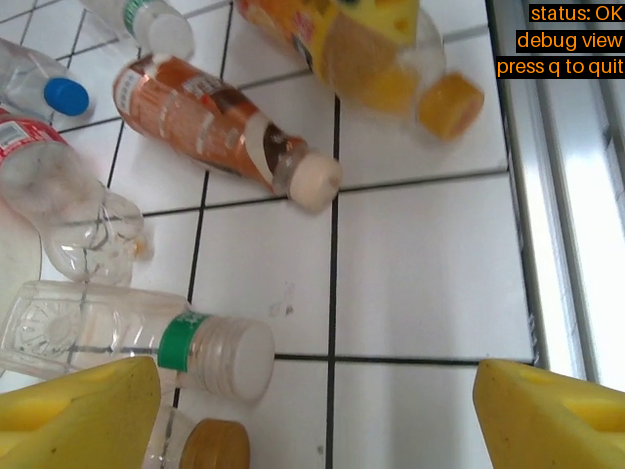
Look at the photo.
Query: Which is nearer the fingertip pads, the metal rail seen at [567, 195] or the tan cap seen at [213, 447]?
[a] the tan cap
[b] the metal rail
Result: [a] the tan cap
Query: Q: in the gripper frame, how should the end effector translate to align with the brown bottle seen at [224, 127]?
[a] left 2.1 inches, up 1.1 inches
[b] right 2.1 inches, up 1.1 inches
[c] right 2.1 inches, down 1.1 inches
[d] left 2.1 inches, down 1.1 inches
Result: [a] left 2.1 inches, up 1.1 inches
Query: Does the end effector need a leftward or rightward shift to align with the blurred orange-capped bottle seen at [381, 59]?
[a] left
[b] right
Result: [b] right
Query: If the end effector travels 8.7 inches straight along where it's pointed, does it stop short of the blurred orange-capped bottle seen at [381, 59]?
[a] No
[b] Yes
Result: [a] No
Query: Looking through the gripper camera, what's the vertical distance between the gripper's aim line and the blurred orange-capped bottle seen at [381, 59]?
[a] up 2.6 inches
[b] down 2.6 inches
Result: [a] up 2.6 inches
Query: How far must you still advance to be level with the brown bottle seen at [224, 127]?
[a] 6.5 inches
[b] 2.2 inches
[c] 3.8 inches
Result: [a] 6.5 inches
